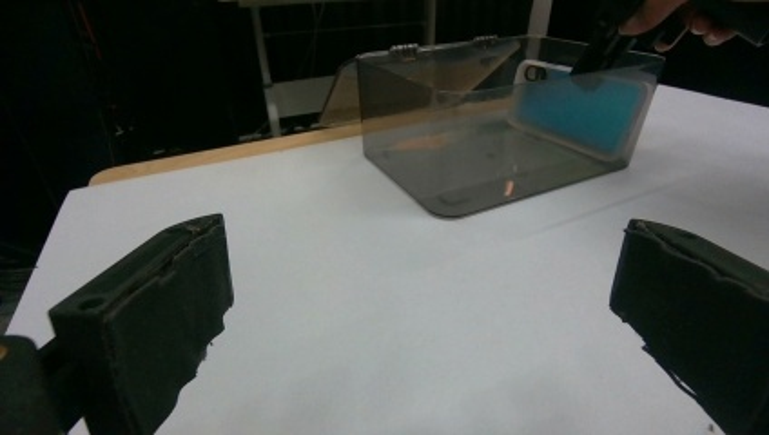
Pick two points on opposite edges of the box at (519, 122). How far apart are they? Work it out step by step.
True size ≈ 25.3 cm
Opposite edges: (364, 137), (646, 110)
Apparent size = √((646 - 364)² + (137 - 110)²) = 283 px
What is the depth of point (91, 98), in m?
1.147
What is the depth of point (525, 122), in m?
0.288
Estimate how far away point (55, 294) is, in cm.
24.7
